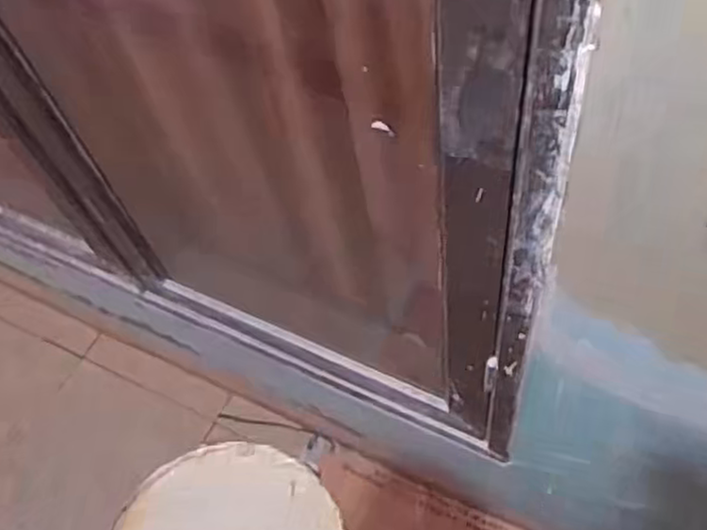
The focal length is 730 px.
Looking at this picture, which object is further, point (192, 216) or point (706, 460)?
point (192, 216)

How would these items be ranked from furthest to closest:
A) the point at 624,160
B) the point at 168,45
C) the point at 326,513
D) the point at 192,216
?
the point at 192,216 > the point at 168,45 > the point at 624,160 > the point at 326,513

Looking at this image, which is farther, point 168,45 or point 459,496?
point 459,496

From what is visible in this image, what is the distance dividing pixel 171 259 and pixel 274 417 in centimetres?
47.9

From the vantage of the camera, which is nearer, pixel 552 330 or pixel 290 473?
pixel 290 473

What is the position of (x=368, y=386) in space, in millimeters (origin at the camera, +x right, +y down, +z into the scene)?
(27, 210, 1242)

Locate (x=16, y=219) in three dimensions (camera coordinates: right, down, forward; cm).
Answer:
(-67.1, -8.7, 150.7)

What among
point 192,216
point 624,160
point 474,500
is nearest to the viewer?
point 624,160

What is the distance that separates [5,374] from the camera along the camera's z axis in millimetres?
1745

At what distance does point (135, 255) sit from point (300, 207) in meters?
0.301

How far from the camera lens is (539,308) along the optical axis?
74.4cm

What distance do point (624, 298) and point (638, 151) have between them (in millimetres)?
191

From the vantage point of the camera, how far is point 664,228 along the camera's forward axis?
55.9cm

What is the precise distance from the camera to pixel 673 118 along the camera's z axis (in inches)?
18.64

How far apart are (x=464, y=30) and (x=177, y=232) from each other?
897 mm

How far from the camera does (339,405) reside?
1.582 m

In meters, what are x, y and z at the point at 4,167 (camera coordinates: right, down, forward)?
(-0.807, -0.223, 1.758)

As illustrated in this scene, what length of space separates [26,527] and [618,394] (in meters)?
1.264

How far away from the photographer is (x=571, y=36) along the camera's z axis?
1.533 ft

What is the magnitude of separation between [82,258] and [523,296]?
97.7cm

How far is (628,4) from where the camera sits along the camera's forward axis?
425mm

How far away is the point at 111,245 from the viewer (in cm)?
127.5

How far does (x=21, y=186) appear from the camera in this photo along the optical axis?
5.898 ft
